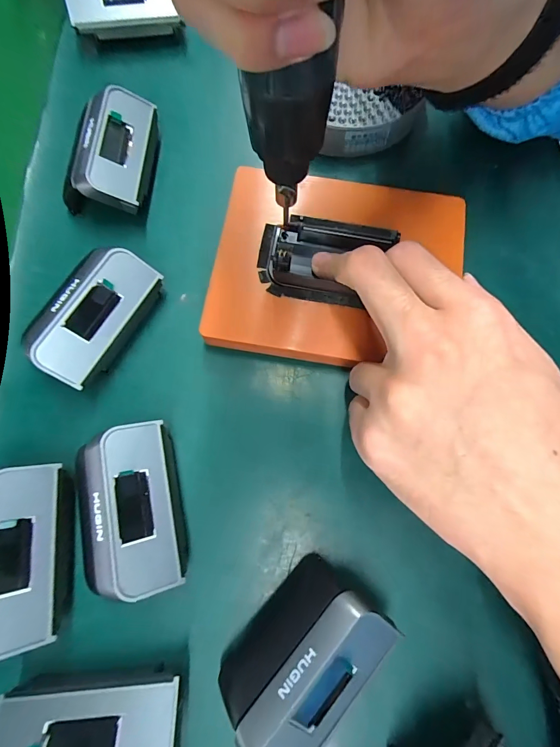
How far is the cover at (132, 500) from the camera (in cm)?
16.3
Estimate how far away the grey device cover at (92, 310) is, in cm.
18.6
